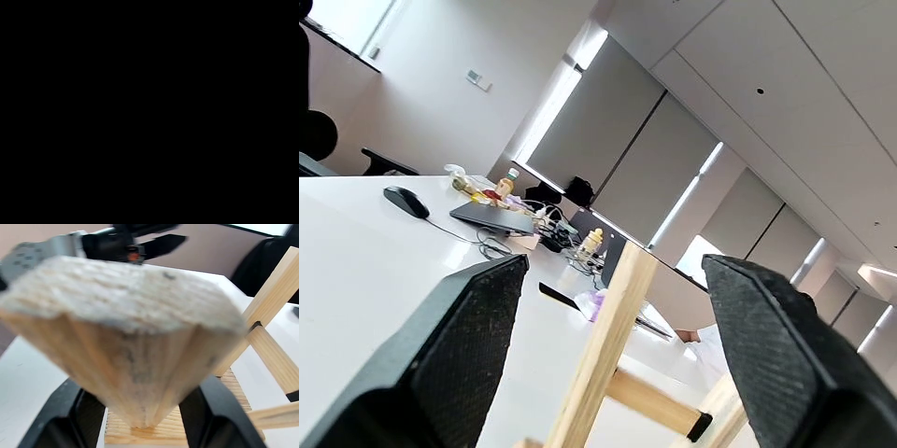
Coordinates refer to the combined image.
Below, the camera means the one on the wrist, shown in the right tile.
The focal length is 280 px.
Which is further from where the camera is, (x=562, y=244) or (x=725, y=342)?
(x=562, y=244)

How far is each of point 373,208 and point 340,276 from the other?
0.906 feet

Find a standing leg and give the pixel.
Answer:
(607, 346)

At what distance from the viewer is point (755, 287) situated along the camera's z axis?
68 millimetres

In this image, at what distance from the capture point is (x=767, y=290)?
0.066 meters

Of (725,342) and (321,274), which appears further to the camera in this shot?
(321,274)

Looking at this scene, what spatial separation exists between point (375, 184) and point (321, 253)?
403 mm

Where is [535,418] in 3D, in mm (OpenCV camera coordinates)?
(-84, 205, 331)

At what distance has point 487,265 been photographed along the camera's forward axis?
0.262 feet

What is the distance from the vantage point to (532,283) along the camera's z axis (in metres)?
0.716

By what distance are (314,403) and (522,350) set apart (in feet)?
0.816

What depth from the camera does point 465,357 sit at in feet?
0.207

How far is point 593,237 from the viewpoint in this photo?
1385 millimetres

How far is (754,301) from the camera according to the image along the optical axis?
0.222 ft

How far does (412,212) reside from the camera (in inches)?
25.15

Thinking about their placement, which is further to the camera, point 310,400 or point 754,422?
point 310,400

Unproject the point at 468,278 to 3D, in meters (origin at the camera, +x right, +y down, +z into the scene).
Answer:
(-0.034, 0.009, 0.069)

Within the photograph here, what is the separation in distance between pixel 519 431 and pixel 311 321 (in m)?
0.228
